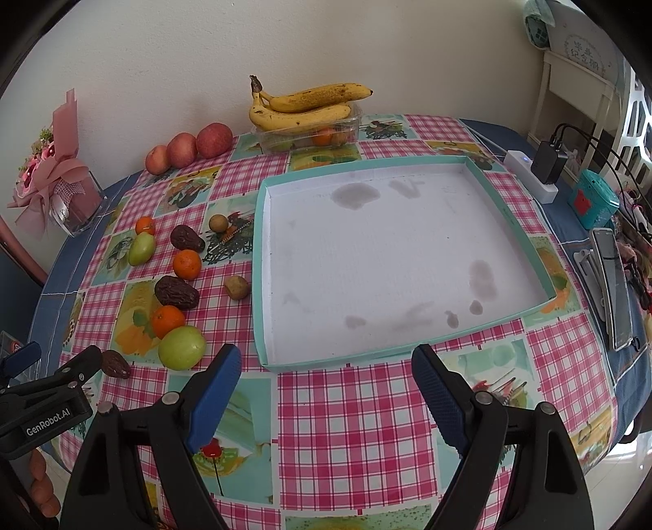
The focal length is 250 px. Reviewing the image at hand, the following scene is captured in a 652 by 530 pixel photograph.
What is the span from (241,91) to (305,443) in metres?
0.594

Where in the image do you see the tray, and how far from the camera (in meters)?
(526,241), 0.210 meters

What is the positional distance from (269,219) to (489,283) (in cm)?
25.8

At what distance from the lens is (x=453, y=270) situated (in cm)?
22.9

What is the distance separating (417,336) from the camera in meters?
0.203

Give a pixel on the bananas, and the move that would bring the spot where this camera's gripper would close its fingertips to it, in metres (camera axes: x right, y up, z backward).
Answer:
[310, 107], offset (-0.026, 0.333, -0.227)

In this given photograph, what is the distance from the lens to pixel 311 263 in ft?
0.829

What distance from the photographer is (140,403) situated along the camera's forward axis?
0.188m

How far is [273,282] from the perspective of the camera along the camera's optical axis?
24.6cm

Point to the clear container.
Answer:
(351,122)

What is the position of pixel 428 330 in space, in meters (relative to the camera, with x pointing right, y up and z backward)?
(0.091, -0.045, -0.204)

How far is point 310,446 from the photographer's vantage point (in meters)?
0.164

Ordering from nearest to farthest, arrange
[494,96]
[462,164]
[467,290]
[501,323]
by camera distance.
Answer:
1. [501,323]
2. [467,290]
3. [462,164]
4. [494,96]

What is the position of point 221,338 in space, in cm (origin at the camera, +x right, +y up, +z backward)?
(-10.1, -5.7, -22.5)

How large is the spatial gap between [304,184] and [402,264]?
0.537 ft

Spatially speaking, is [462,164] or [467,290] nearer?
[467,290]

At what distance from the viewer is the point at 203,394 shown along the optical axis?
72 mm

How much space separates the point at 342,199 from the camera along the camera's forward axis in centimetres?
29.7

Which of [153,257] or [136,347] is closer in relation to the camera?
[136,347]

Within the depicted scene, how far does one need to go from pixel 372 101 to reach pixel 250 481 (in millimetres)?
634
